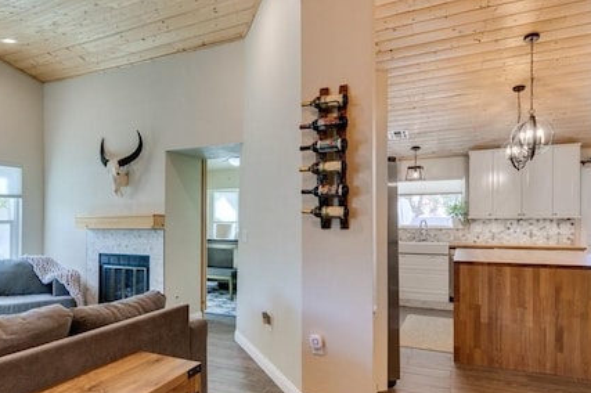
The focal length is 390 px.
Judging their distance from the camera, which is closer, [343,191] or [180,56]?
[343,191]

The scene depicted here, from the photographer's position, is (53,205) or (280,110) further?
(53,205)

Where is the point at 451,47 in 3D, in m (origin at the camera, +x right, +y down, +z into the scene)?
(1.44, -1.38, 3.88)

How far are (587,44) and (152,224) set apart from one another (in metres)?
4.54

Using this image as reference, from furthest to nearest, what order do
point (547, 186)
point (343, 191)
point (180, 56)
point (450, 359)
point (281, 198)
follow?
point (547, 186), point (180, 56), point (450, 359), point (281, 198), point (343, 191)

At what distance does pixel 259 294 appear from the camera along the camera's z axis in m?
3.42

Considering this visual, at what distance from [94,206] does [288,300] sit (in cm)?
323

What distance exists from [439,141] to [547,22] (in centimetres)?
272

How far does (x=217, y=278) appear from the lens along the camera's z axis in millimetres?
6269

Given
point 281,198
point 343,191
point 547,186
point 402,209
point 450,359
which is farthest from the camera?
point 402,209

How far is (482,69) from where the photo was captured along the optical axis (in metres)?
4.20

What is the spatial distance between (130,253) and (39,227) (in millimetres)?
1582

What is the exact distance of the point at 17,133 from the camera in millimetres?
4744

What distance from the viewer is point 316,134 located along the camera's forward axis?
2.67 m

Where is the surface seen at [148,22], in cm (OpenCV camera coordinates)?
(-144, -168, 377)

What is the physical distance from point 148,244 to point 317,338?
267 cm

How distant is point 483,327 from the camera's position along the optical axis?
360cm

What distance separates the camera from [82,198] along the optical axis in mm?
4828

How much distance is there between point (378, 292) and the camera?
2816mm

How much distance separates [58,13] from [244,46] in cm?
175

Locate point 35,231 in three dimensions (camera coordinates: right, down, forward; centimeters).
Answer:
(-349, 47, 491)

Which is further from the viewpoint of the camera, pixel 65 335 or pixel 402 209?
pixel 402 209

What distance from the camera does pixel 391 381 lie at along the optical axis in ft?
9.83
